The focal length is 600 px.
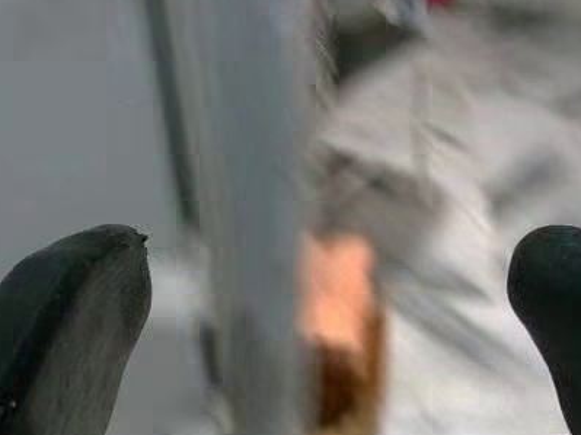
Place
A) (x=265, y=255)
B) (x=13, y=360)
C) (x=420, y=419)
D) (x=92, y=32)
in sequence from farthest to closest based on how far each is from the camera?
(x=420, y=419)
(x=265, y=255)
(x=92, y=32)
(x=13, y=360)

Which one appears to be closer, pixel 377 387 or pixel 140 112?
pixel 140 112

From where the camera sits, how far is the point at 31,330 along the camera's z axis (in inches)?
2.61

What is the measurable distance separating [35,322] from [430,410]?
36.49 inches

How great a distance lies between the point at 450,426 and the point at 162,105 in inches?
33.78

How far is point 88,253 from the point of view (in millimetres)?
82

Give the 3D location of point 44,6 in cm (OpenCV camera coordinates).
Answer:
(-5.9, -5.1, 14.5)

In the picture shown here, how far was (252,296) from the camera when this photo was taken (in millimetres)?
220

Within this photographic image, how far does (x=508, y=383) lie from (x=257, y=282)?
2.827ft

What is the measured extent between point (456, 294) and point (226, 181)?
38.18 inches

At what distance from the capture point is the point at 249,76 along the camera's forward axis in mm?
159

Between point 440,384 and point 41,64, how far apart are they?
0.902 metres

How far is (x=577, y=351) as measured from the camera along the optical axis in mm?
84

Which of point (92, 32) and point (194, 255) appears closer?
point (92, 32)

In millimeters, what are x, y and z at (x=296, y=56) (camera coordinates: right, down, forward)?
(2, -42, 157)

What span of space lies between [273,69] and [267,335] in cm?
11.7

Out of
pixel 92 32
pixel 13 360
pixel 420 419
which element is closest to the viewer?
pixel 13 360

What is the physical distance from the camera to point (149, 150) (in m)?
0.175

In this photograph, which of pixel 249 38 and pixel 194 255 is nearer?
pixel 249 38

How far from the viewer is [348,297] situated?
835 mm

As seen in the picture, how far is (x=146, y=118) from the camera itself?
0.168 meters

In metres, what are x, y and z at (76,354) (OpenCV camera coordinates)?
(-0.027, 0.017, 0.075)

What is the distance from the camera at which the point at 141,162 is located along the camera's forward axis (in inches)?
7.00
